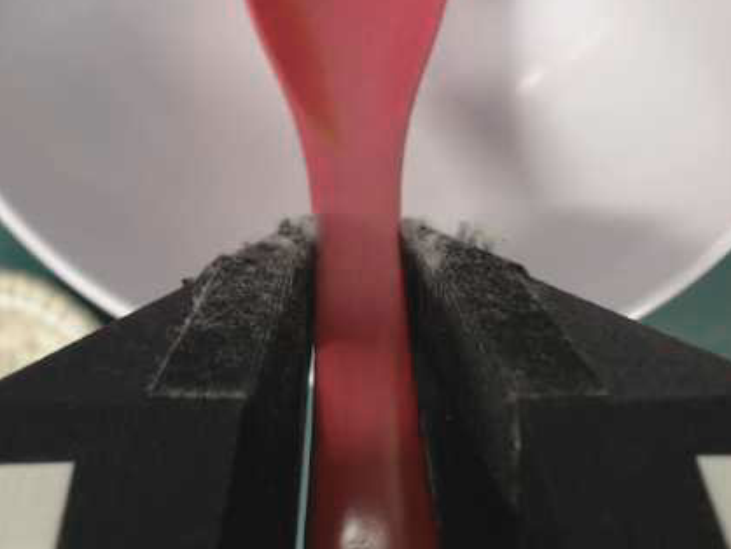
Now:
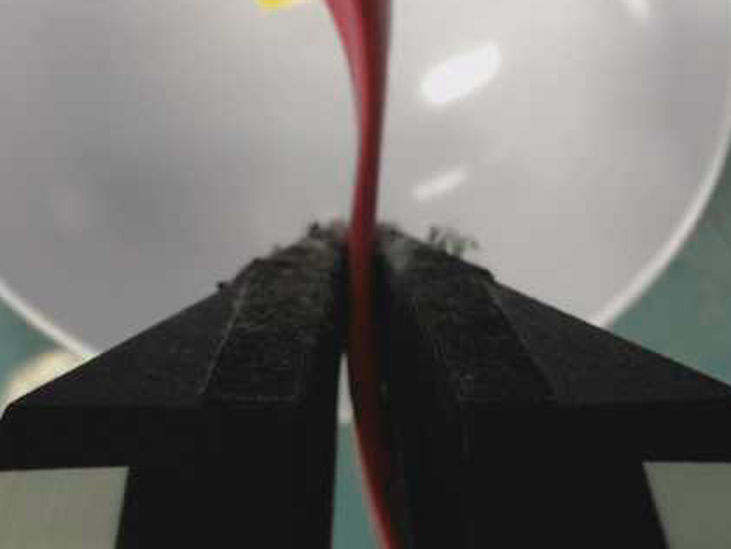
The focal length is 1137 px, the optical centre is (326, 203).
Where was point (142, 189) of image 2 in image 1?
[130, 55]
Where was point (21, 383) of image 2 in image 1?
out of view
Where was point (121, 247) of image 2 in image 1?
[88, 101]
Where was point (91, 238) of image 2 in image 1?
[58, 78]
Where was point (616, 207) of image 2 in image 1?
[688, 144]
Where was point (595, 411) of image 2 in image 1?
on the gripper
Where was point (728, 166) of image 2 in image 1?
out of view
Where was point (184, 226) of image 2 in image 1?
[165, 110]
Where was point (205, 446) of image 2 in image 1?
on the gripper
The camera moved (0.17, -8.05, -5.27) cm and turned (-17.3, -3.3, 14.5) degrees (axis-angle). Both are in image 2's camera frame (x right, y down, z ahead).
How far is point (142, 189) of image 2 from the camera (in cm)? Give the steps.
In image 1: (130, 55)
Lens distortion: small
With the camera's turn undone = (130, 55) rotated by (17.3, 3.3, -14.5) degrees = (105, -261)
Parallax in y = -261 − 189 = -450 px
Pixels from centre = -261 − 203 = -464 px
Depth = (focal length × move down − pixels from centre × move ahead) / parallax = (1137 × (-8.05) − (-464) × (-5.27)) / (-450) = (-9152.85 − 2445.28) / (-450) = -11598.13 / (-450) = 25.8 cm
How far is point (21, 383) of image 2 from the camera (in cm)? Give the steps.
In image 1: out of view, so can't triangulate
Estimated depth ≈ 31.4 cm
